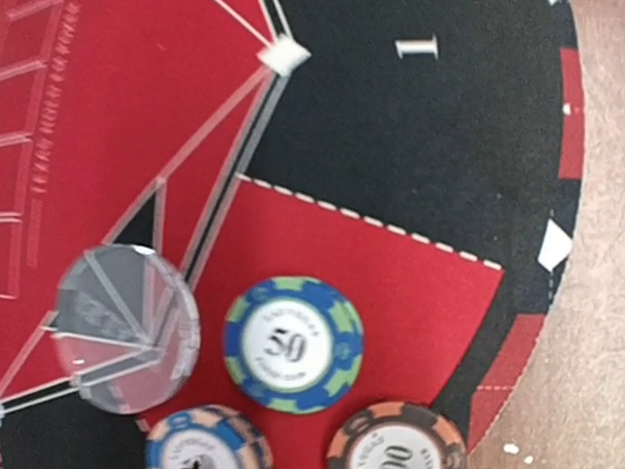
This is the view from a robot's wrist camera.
1. If you measured straight from point <485, 58> to point <121, 300> with a ruler, what would you get? Measure in m.
0.147
2. Depth of point <141, 318> from the viewer? Measure in m.
0.151
3. point <485, 58> further from lens than point <8, 301>
no
4. Tell me how far into the scene point <121, 300> sits, measured from the camera. Measure in m.
0.153
5. How far is point <313, 333> from where the picture was taken? Measure in m.
0.129
